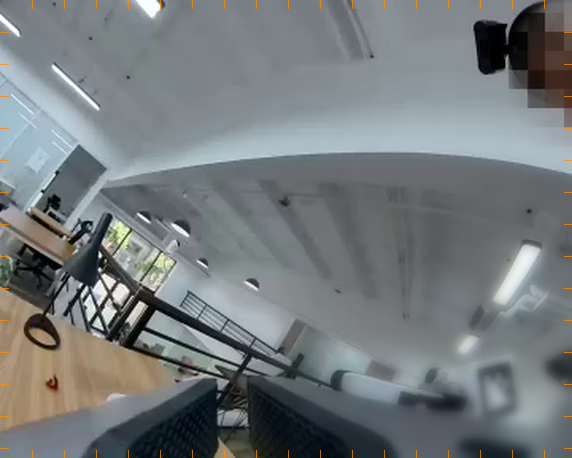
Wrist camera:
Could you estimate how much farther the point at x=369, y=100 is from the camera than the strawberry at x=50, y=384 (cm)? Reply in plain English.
Close to 113 centimetres.
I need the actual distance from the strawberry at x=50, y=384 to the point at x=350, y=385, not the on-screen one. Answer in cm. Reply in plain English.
It comes to 74 centimetres.
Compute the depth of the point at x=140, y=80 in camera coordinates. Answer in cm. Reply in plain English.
Its depth is about 352 centimetres.
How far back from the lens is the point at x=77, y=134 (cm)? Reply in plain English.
I'd say 381 centimetres.
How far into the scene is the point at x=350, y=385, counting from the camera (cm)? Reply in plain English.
It's roughly 20 centimetres from the lens.
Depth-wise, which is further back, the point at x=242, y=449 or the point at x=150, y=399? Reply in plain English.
I'd go with the point at x=242, y=449.
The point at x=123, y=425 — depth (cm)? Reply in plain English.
Looks like 5 centimetres.
